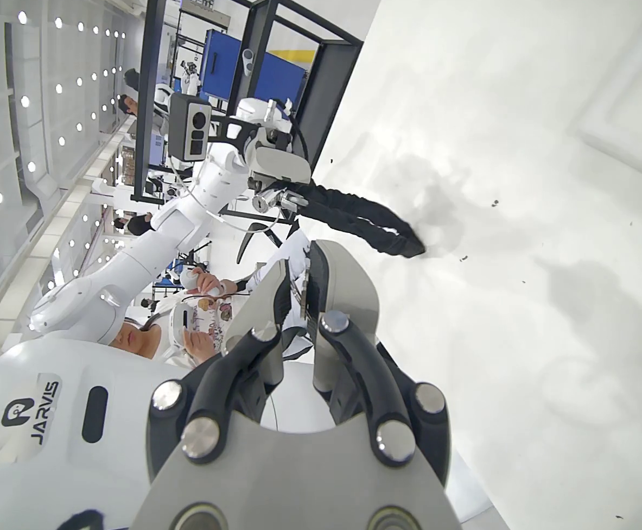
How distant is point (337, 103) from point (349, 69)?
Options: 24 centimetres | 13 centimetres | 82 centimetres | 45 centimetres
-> 13 centimetres
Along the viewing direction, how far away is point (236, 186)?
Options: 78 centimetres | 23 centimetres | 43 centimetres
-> 43 centimetres
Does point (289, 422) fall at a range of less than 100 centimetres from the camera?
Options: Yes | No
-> Yes
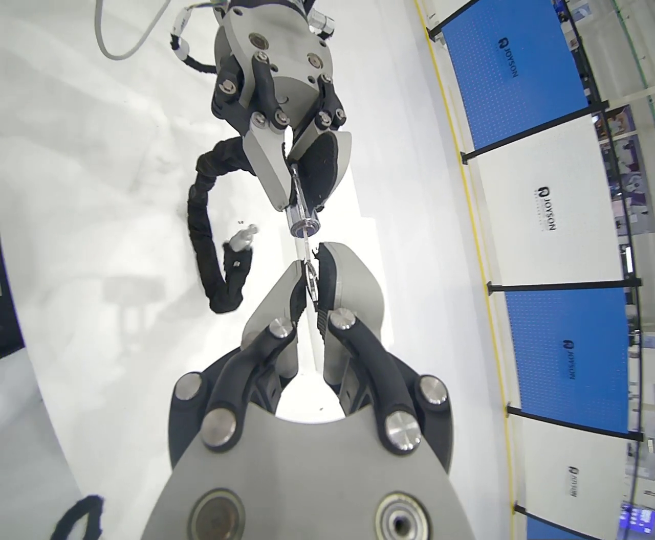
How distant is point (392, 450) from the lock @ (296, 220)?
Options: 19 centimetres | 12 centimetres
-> 12 centimetres
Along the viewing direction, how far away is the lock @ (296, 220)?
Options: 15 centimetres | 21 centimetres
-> 15 centimetres
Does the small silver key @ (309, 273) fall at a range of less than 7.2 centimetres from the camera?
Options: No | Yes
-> No
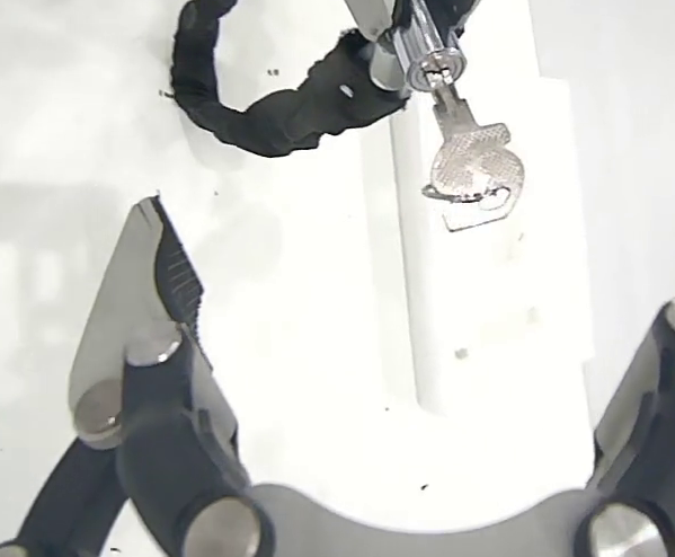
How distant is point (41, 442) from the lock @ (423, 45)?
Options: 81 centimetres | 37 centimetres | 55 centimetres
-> 37 centimetres
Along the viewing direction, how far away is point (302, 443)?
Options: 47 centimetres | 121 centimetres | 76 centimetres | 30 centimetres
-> 47 centimetres
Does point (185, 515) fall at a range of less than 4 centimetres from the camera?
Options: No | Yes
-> No
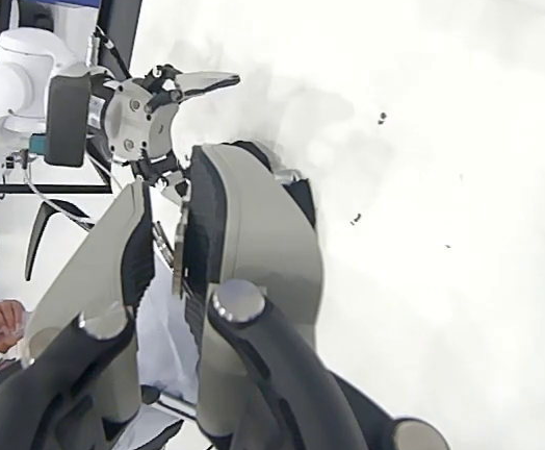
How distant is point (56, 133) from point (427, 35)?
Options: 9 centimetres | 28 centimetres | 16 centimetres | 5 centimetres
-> 28 centimetres
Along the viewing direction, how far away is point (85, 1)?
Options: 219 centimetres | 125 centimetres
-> 219 centimetres
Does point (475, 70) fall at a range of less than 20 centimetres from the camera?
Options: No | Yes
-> No
